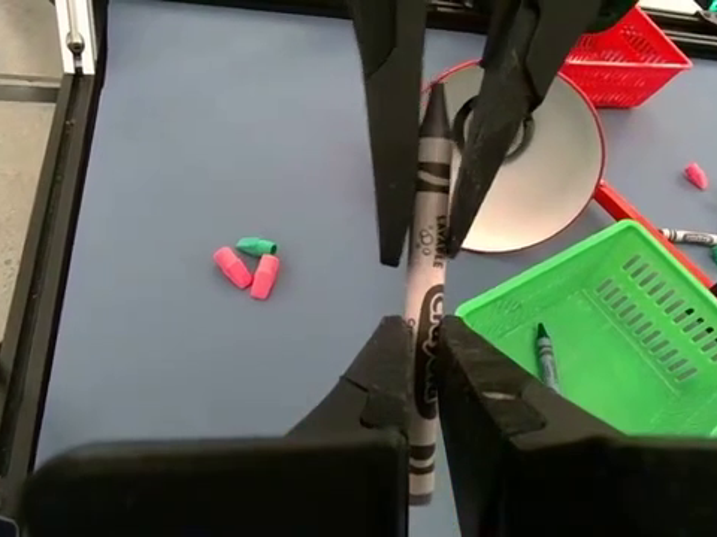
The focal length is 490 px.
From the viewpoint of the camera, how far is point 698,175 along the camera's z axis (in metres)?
0.416

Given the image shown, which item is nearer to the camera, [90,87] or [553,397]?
[553,397]

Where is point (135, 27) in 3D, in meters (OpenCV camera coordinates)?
(-0.181, -0.195, 0.397)

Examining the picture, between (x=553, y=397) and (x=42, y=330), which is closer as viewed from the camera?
(x=553, y=397)

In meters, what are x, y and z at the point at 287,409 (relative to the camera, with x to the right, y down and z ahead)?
(-0.035, 0.070, 0.242)

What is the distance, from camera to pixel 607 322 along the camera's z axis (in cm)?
30.9

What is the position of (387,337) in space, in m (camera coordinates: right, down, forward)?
(0.006, 0.013, 0.093)

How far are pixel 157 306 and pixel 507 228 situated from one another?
0.221m

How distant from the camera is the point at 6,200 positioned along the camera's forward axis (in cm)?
123.0

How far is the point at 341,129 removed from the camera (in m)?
0.370

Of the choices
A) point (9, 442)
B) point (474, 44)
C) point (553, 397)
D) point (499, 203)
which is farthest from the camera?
point (474, 44)

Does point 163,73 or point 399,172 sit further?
point 163,73

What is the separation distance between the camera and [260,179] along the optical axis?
32.6 centimetres

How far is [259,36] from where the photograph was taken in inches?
16.60

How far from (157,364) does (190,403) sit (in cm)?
2.7

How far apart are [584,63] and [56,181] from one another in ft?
1.308

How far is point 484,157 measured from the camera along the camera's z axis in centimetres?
9.4

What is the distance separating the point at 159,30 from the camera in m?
0.401

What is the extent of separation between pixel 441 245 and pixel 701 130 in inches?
20.38

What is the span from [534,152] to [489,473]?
0.289 meters

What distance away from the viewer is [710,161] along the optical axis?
445mm

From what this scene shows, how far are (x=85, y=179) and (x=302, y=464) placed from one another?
32.1cm

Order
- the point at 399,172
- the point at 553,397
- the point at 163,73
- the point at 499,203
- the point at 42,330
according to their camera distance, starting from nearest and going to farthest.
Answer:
1. the point at 553,397
2. the point at 399,172
3. the point at 42,330
4. the point at 499,203
5. the point at 163,73
